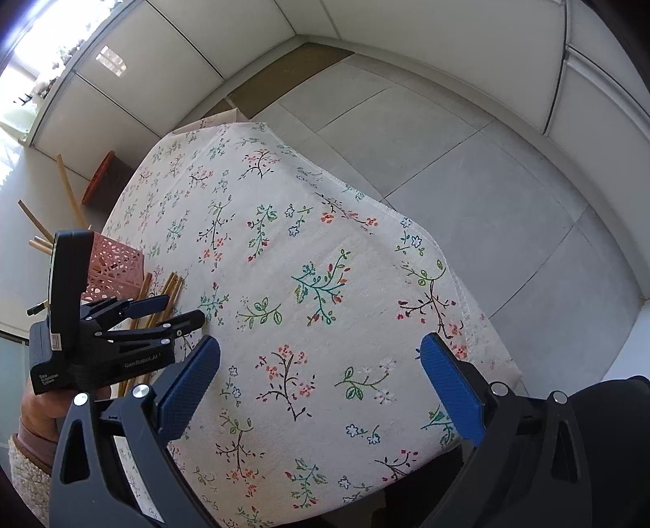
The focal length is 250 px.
further back: point x=344, y=461 or point x=249, y=288: Point x=249, y=288
Distance (point x=249, y=288, point x=245, y=248): 38 mm
closer to camera (point x=308, y=245 vs point x=467, y=206): Point x=308, y=245
farther of point x=350, y=312 and point x=245, y=248: Point x=245, y=248
point x=148, y=367 range from camera: 133 mm
